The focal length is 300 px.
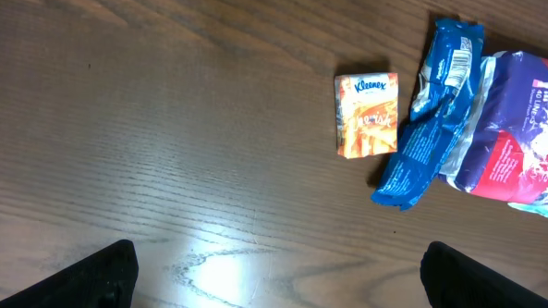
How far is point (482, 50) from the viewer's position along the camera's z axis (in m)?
0.302

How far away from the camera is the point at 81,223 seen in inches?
10.67

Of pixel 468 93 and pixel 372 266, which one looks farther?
pixel 372 266

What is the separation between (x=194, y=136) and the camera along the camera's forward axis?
10.70 inches

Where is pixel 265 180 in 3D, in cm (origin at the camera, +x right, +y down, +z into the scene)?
(-0.8, 2.6, 29.3)

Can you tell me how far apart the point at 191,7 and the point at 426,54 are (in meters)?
0.225

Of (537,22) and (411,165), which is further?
(537,22)

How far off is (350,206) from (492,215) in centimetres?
18.6

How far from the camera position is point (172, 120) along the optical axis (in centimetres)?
26.5

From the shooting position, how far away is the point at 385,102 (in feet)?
0.867

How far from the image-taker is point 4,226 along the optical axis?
260 millimetres

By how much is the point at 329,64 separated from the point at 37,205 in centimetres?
28.8

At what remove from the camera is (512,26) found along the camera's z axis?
0.994ft

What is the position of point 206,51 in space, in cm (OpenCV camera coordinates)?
(-5.8, -8.8, 25.7)

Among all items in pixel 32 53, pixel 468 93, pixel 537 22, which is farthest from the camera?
pixel 537 22

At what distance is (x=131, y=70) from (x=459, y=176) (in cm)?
30.8

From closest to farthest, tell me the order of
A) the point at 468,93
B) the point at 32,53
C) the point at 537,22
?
the point at 32,53 → the point at 468,93 → the point at 537,22

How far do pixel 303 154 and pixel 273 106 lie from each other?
2.20 inches

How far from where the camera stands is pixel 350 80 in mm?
255

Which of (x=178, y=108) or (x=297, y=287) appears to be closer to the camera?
(x=178, y=108)

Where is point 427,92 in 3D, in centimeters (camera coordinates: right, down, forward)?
(14.6, -5.9, 28.1)

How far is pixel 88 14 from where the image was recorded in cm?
23.6

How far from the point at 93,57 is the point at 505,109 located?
352 millimetres
